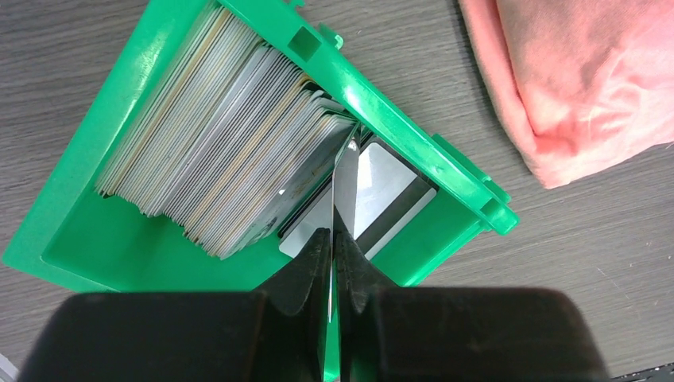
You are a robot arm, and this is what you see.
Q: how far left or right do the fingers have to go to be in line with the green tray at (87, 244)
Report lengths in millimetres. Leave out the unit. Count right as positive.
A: -90
